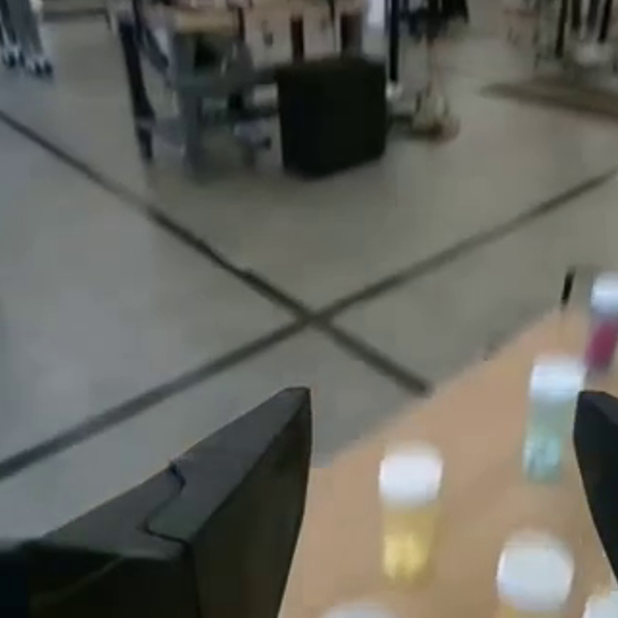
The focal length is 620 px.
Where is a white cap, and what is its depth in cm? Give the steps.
Location: (534, 563)
Endpoints: (497, 567), (570, 577)
Apparent span = √((570 − 497)² + (577 − 567)²) = 74 px
Actual span ≈ 2.6 cm
Distance from the camera = focal length × actual span ÷ apparent span = 620 × 2.6 ÷ 74 = 21.8 cm
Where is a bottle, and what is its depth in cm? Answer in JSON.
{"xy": [559, 373], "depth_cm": 32.1}
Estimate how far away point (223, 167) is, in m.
3.57
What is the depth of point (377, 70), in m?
3.52
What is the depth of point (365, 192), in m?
3.32
